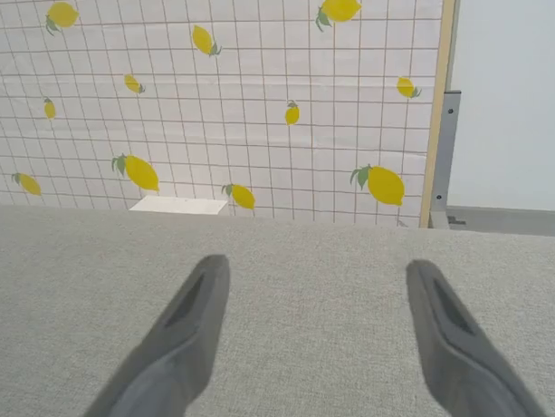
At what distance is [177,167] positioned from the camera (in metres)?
1.08

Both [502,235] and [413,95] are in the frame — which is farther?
[413,95]

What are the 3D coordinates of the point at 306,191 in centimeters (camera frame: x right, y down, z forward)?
(7.1, -3.8, 102.6)

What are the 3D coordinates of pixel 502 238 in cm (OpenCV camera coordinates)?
(23.7, 3.2, 45.5)

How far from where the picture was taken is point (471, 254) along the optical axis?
421mm

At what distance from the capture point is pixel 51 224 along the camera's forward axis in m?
0.53

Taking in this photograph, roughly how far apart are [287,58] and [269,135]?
0.17m

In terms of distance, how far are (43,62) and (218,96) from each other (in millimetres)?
419

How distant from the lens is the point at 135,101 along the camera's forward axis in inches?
40.67

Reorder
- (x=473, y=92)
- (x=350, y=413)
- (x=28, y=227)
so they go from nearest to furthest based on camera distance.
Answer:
(x=350, y=413)
(x=28, y=227)
(x=473, y=92)

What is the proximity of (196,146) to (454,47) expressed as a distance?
2.038 feet

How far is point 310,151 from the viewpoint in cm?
98.1

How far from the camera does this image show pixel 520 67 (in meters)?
0.97

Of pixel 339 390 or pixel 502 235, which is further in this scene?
pixel 502 235

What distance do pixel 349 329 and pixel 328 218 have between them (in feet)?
2.33

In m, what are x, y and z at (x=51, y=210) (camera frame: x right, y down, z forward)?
(-0.280, 0.003, 0.572)

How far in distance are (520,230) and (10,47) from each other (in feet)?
4.25

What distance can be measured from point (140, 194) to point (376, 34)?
672 millimetres

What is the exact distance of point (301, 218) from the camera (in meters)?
1.05

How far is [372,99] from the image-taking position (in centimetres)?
90.2

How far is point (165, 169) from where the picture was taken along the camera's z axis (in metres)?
1.10

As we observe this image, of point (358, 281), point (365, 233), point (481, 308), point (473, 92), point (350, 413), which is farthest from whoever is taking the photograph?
point (473, 92)

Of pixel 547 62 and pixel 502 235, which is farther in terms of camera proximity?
pixel 547 62
